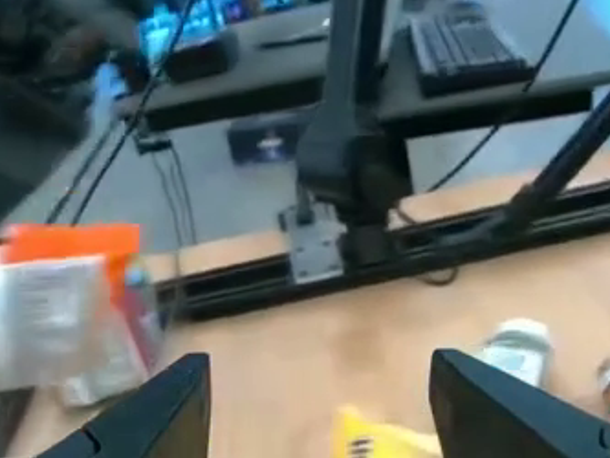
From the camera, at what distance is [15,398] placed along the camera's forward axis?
53.7cm

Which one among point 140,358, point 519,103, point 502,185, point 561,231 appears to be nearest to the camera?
point 140,358

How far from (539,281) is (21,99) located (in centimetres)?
46.8

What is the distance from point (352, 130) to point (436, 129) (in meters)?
0.354

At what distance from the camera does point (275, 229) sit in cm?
74.4

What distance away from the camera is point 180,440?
8.0 cm

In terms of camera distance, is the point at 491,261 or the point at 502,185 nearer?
the point at 491,261

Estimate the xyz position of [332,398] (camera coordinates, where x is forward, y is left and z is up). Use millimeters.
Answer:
(482, -22, -139)

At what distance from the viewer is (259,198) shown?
2984mm

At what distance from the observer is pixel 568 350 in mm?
479

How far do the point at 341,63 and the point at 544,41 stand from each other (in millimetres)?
486

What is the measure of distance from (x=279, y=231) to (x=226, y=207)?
2260 mm

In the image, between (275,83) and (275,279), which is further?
(275,83)

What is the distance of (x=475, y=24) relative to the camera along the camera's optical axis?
3.482 feet

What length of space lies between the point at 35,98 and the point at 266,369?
323 mm

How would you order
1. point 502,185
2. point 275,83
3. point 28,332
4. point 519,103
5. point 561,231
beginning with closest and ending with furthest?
1. point 28,332
2. point 561,231
3. point 502,185
4. point 519,103
5. point 275,83

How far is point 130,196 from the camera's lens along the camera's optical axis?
3.129m

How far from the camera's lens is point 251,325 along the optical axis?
1.952 feet

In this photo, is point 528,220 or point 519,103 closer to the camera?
point 528,220

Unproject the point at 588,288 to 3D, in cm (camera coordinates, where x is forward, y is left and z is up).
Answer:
(54.5, -25.2, -5.4)

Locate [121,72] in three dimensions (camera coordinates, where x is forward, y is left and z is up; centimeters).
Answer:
(29.3, 9.1, 7.7)

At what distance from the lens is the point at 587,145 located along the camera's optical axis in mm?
572

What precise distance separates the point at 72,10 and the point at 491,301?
43.3 centimetres
